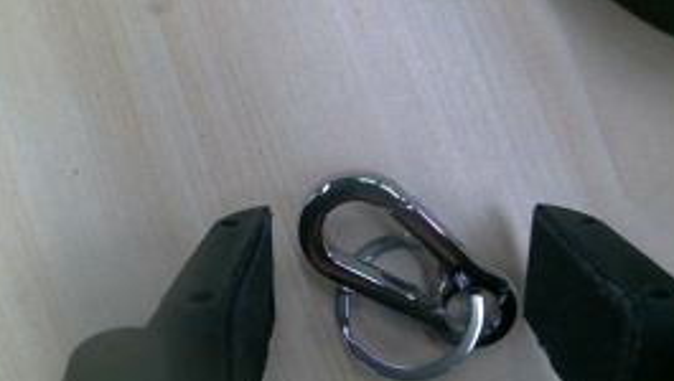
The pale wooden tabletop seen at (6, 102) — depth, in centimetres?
12.3 centimetres
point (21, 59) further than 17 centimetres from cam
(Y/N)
N
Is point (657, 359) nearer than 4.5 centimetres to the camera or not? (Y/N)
N
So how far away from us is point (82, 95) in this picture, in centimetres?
12.2 centimetres
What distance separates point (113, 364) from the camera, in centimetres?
6.5 centimetres
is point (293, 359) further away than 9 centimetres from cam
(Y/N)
Y
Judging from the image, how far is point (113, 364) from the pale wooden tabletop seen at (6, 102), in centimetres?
8.4 centimetres
